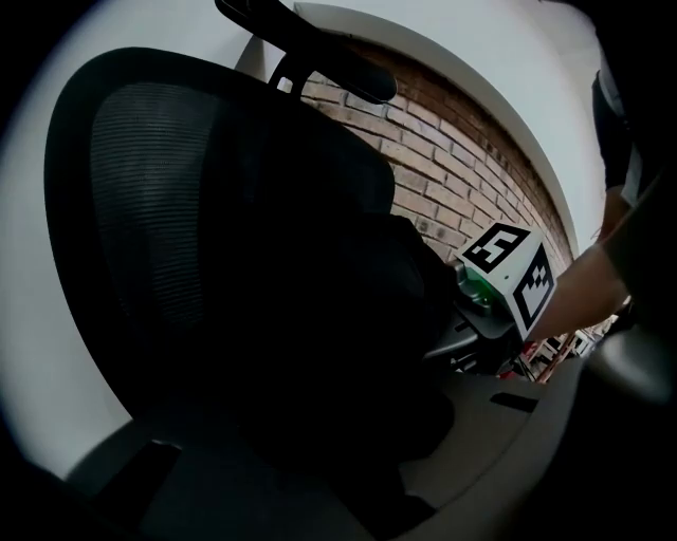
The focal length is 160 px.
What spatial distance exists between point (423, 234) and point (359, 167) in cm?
31.6

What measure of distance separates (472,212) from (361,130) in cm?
47.6

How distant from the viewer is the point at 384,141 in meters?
0.36

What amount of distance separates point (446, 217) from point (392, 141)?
297mm

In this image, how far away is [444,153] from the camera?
38.4cm

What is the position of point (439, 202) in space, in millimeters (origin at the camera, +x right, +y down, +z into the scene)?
(320, -223, 441)

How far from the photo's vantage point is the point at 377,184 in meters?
0.31

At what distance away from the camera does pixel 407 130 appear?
351 millimetres

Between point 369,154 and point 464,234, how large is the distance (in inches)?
18.34

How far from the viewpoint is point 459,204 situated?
17.77 inches

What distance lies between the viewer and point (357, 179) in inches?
11.10

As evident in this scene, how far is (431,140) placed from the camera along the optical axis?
0.36m

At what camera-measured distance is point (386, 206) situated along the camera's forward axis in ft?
1.11

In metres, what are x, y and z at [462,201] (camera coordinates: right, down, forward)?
(0.428, -0.245, 0.448)

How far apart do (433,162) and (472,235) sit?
1.031ft

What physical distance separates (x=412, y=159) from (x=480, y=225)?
38.6 cm

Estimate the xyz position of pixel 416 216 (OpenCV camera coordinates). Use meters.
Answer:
(0.235, -0.171, 0.449)

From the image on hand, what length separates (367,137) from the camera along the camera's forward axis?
352mm
